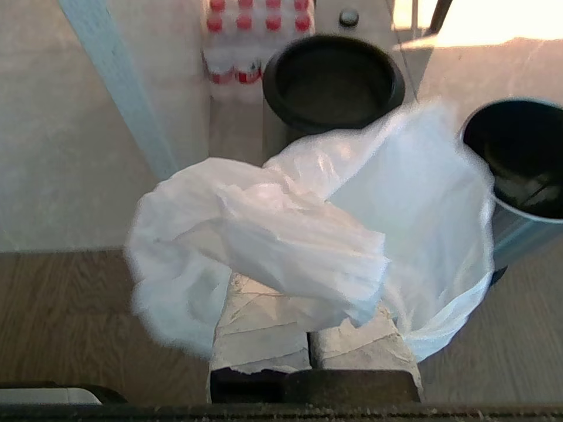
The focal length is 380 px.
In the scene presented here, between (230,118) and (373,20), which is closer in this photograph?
(230,118)

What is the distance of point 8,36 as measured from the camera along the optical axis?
1.050m

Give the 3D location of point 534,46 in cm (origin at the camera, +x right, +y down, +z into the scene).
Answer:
(67.9, -44.5, 105.7)

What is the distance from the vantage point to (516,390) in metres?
0.672

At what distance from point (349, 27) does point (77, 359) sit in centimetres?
106.4

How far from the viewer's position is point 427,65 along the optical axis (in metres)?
1.018

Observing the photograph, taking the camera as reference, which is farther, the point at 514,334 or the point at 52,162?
the point at 52,162

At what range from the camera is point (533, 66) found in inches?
40.20

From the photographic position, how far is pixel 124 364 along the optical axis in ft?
2.160

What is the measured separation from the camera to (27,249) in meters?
0.753

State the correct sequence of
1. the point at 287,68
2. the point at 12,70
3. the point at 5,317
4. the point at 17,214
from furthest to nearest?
the point at 12,70
the point at 17,214
the point at 5,317
the point at 287,68

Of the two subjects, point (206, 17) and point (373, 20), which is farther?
point (373, 20)

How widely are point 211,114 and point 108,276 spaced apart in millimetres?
457

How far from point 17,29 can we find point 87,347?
3.228 feet

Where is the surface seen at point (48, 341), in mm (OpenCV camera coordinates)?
(-436, 244, 673)

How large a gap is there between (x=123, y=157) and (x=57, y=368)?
0.461m

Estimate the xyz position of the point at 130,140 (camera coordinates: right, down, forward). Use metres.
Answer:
(-0.363, -0.169, 0.883)

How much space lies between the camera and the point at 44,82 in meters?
0.967

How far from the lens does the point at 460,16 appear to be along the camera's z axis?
111.0cm

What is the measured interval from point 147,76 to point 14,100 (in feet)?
2.478

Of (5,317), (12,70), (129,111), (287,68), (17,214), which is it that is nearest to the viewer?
(129,111)

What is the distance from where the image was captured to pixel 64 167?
845 millimetres

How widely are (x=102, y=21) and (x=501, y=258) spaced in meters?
0.637
